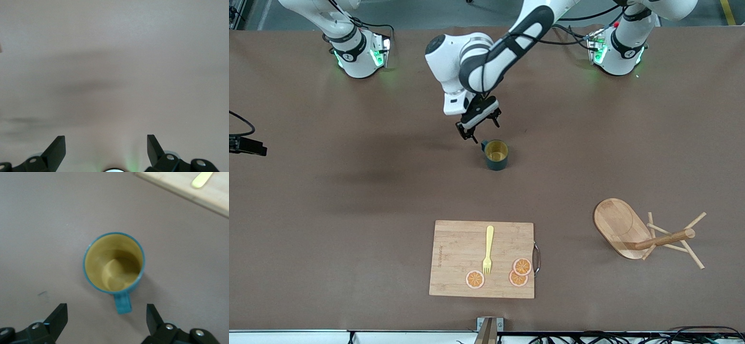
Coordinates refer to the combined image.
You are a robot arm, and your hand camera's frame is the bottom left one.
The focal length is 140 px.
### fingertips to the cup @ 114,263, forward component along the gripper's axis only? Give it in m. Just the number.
0.116

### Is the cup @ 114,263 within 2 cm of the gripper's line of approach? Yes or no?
no

